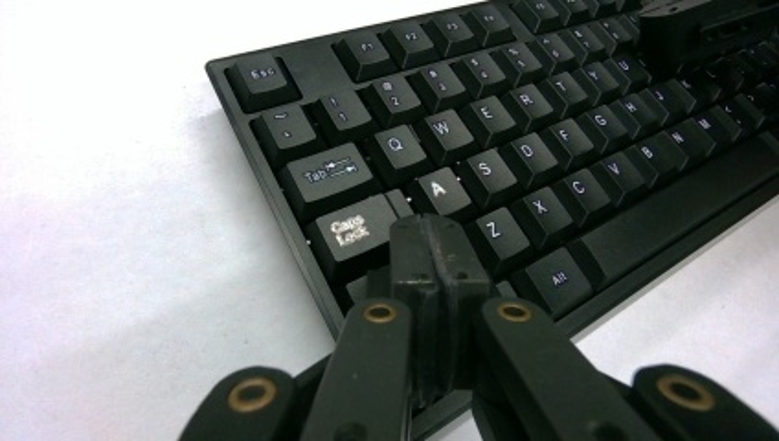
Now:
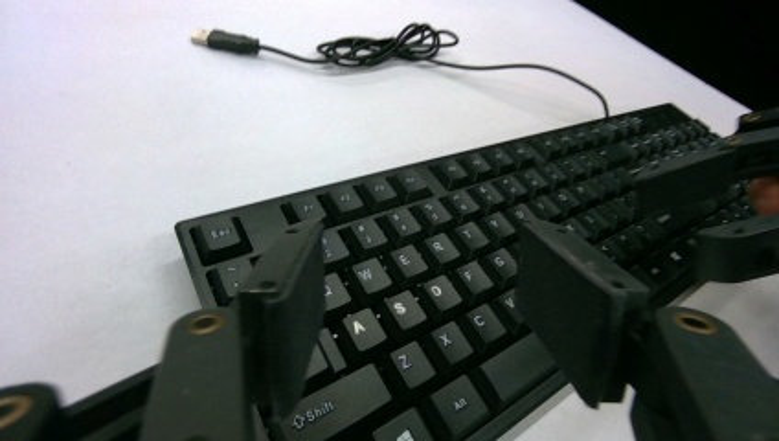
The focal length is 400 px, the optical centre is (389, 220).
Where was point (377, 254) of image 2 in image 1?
[454, 105]
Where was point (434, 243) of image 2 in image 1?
[521, 95]
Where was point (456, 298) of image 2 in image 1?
[551, 160]
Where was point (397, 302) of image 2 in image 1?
[481, 161]
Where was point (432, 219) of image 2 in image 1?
[518, 67]
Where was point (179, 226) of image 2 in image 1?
[210, 66]
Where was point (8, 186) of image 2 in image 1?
[0, 21]
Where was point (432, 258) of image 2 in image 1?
[520, 112]
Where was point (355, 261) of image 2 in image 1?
[428, 112]
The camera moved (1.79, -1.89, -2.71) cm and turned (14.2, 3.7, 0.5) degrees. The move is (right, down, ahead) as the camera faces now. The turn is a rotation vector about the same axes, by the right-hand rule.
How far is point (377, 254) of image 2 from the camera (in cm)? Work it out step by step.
In image 1: (454, 105)
Lens distortion: small
Without the rotation = (454, 105) rotated by (-14.2, -3.7, -0.5) degrees = (425, 207)
Shift in x = 425 - 377 = 48 px
Pixels from centre = 425 - 389 = 36 px
Depth = (focal length · move right - pixels from centre · move ahead) / shift = (400 · 1.79 - 36 · (-2.71)) / 48 = (716 - (-97.56)) / 48 = 813.56 / 48 = 16.9 cm
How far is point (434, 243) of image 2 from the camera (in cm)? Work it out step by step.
In image 1: (521, 95)
Lens distortion: small
Without the rotation = (521, 95) rotated by (-14.2, -3.7, -0.5) degrees = (487, 198)
Shift in x = 487 - 434 = 53 px
Pixels from centre = 487 - 389 = 98 px
Depth = (focal length · move right - pixels from centre · move ahead) / shift = (400 · 1.79 - 98 · (-2.71)) / 53 = (716 - (-265.58)) / 53 = 981.58 / 53 = 18.5 cm
